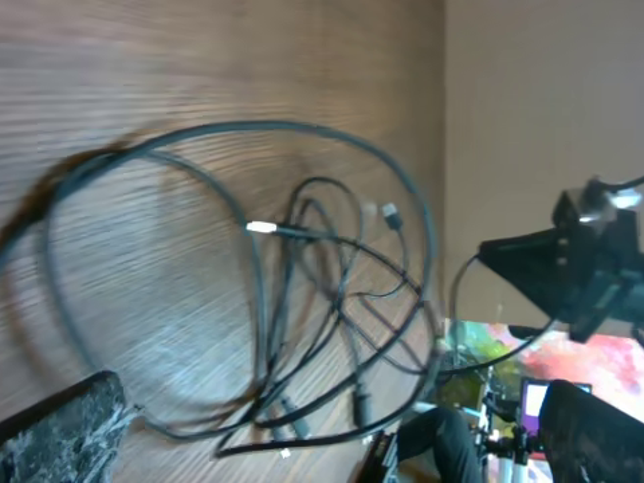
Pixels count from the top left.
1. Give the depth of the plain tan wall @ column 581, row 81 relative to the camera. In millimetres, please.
637 mm
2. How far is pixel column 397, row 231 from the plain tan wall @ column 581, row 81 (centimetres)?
39.9 cm
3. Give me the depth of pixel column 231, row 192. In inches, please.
9.2 in
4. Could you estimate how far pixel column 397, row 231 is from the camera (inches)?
20.2 in
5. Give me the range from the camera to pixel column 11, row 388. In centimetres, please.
14.2 cm
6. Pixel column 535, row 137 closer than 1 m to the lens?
yes
